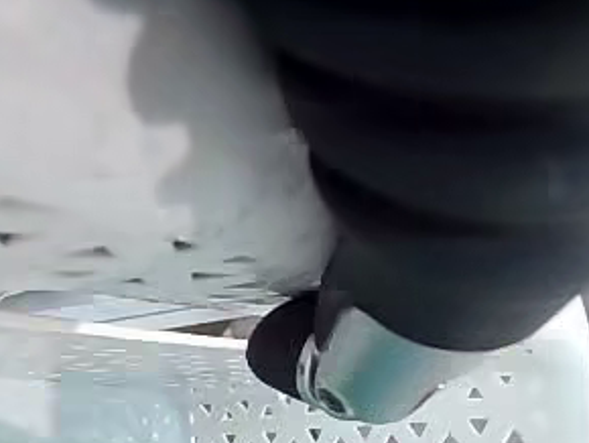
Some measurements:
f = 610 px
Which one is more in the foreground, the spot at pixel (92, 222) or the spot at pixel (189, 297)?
spot at pixel (92, 222)

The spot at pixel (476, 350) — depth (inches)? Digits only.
3.3

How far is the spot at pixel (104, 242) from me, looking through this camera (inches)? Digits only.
3.0

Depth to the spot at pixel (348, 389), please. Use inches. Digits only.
3.8

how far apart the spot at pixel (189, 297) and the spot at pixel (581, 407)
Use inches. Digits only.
5.3

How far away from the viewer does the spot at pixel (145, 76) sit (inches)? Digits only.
2.2

